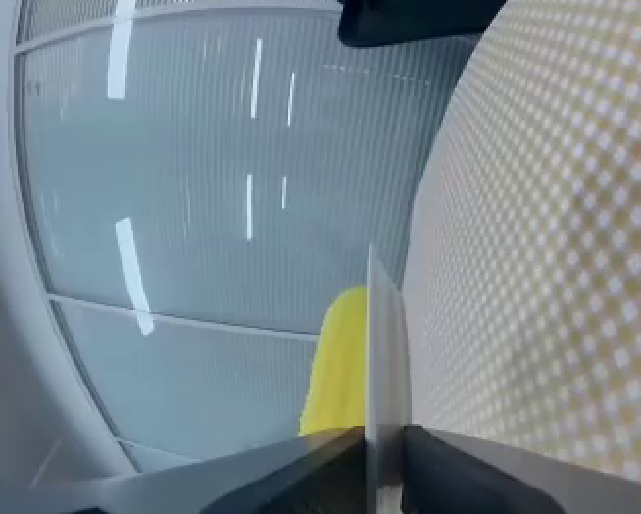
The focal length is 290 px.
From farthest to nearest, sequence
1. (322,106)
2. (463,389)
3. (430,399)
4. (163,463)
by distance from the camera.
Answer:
(163,463) > (322,106) > (430,399) > (463,389)

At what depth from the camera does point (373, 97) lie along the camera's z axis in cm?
77.7

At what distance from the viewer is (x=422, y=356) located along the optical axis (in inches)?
21.03

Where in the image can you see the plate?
(385, 354)

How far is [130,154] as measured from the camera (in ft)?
3.092

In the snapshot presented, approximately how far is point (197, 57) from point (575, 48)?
955mm

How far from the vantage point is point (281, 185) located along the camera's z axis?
0.912 meters

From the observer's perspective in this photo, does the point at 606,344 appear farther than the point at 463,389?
No

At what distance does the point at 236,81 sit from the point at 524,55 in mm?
784

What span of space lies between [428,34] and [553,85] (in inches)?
15.50

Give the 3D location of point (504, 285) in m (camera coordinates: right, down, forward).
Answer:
(0.181, 0.026, 0.256)

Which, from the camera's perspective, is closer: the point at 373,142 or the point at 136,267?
the point at 373,142

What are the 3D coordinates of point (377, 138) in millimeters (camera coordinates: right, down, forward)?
(153, -343, 817)

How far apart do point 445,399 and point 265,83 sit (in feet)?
2.927

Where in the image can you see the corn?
[334,361]

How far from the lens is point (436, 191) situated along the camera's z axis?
586 mm

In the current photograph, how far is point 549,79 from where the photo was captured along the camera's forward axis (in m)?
0.203

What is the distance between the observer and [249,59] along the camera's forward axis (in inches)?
31.02

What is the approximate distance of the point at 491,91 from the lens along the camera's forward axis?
34.2cm
